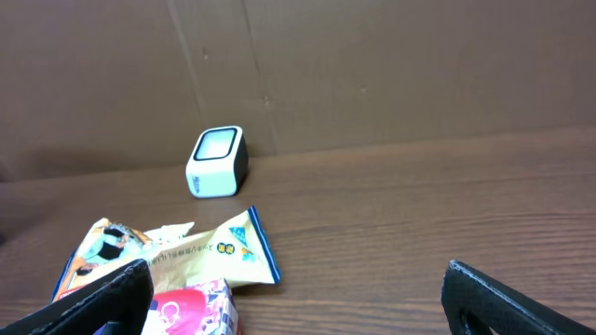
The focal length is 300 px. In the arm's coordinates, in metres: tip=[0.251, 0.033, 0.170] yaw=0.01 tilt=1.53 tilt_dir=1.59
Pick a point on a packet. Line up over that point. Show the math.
Packet: at (226, 252)
Where the gripper would land: below the image
Error right in the image ≈ -0.096 m
Error up in the image ≈ 0.168 m
Image right, in the arm's axes = (cos(yaw), sin(yaw)) = (cos(0.01), sin(0.01)) = (1.000, 0.010)
Image up, in the arm's axes = (-sin(yaw), cos(yaw)) = (-0.010, 1.000)
Move = error right · image right + error up · image up = -0.096 · (1.000, 0.010) + 0.168 · (-0.010, 1.000) = (-0.098, 0.167) m
New position = tip + move = (0.251, 0.033) + (-0.098, 0.167) = (0.153, 0.200) m
Distance to move = √((-0.098)² + 0.167²) = 0.194 m
Lined up to begin with (within 0.02 m)? 0.194 ≥ 0.02, so no
